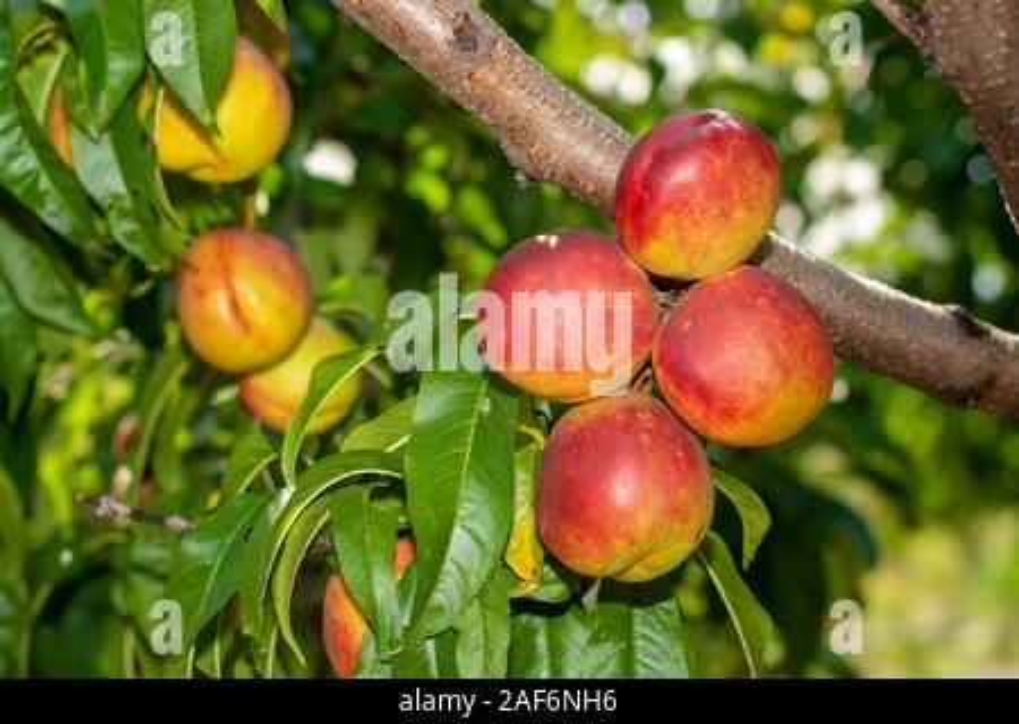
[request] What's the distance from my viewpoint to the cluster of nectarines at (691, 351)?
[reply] 86.3 cm
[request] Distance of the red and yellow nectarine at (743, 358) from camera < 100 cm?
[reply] Yes
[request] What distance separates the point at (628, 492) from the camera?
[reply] 86.0 cm
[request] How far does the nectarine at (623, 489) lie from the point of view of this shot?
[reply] 86.0 cm
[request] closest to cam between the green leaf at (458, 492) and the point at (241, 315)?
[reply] The green leaf at (458, 492)
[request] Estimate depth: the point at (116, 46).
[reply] 102.4 cm
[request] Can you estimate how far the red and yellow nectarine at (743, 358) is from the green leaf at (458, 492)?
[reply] 12.0 cm
